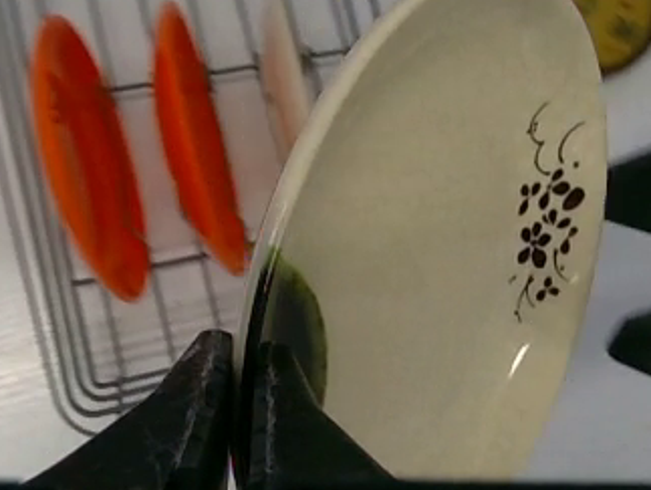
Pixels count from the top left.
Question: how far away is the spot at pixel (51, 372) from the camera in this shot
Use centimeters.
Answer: That's 45.5 centimeters.

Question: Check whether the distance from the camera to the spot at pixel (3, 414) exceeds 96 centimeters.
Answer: no

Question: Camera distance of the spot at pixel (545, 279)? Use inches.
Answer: Looks like 8.8 inches.

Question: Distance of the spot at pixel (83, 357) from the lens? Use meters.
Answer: The camera is 0.461 meters from the spot at pixel (83, 357).

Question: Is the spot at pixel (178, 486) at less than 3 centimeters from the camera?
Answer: no

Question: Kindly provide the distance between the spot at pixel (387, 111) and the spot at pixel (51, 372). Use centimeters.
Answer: I get 35.4 centimeters.

